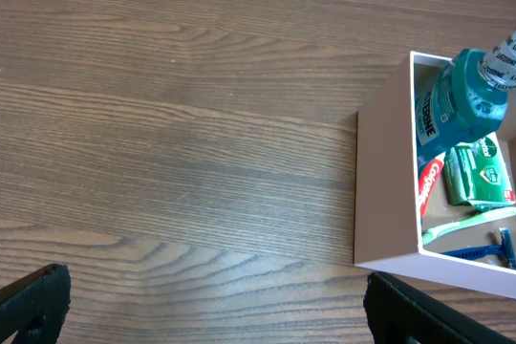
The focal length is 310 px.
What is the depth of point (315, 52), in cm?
40.7
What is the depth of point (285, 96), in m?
0.378
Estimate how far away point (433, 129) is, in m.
0.265
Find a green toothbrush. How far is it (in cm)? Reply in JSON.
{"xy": [496, 214], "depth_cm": 33.5}
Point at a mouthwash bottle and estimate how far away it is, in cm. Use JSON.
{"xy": [460, 109], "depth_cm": 23.5}
